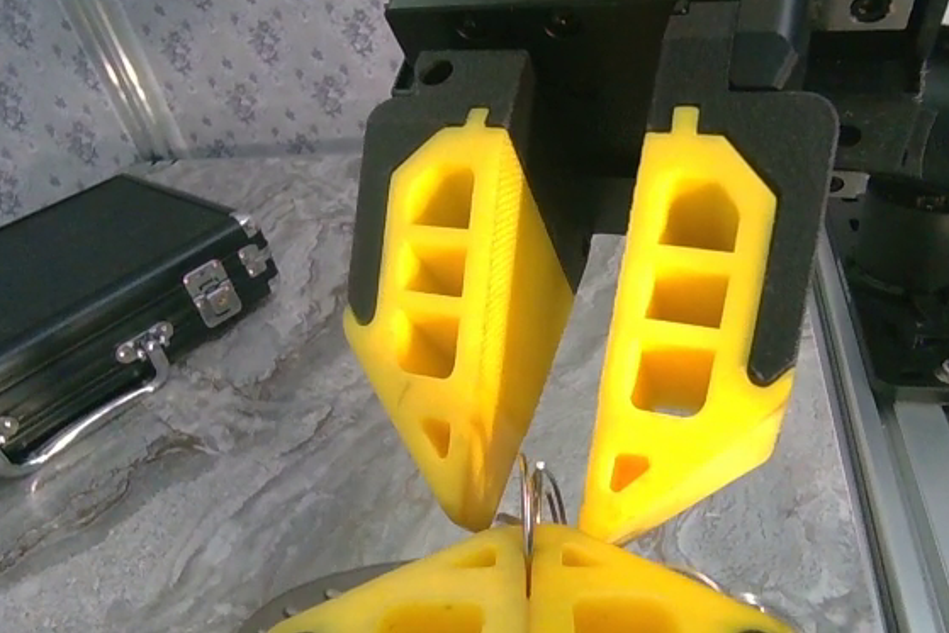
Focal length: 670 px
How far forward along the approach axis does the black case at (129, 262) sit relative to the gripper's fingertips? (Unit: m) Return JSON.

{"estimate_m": 0.321}

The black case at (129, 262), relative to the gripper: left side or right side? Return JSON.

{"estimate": "left"}

